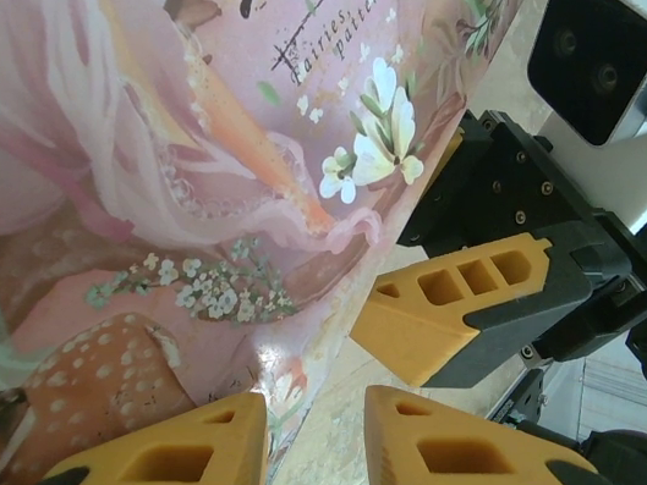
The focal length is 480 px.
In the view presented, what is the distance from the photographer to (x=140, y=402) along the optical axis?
77 mm

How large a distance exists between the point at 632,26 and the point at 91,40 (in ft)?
0.42

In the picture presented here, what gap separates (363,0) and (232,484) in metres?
0.09

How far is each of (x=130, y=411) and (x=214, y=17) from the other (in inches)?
2.56

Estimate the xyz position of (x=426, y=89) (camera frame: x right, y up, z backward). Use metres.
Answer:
(0.026, 0.039, -0.122)

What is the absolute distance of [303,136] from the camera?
0.310 feet

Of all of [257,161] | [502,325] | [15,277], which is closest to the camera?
[15,277]

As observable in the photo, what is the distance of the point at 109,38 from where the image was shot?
6.4 centimetres

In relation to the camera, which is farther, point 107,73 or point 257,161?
point 257,161

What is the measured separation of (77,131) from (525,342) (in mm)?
131

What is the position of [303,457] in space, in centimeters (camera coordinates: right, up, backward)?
(-1.0, -11.3, -25.2)

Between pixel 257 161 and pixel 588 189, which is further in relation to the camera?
pixel 588 189

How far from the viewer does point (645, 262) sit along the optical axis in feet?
0.49

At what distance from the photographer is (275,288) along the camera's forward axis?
0.10 m

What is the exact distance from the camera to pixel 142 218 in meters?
0.07

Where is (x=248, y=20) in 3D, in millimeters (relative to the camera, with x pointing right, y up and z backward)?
(-13, 38, -80)

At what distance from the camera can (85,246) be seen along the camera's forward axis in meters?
0.07

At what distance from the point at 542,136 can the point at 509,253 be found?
66 millimetres

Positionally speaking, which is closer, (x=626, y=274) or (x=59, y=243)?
(x=59, y=243)

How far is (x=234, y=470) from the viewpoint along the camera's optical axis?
0.209ft

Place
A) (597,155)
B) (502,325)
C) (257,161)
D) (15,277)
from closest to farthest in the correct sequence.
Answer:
1. (15,277)
2. (257,161)
3. (502,325)
4. (597,155)

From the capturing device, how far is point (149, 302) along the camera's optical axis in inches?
2.99

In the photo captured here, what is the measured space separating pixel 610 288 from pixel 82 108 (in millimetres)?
155
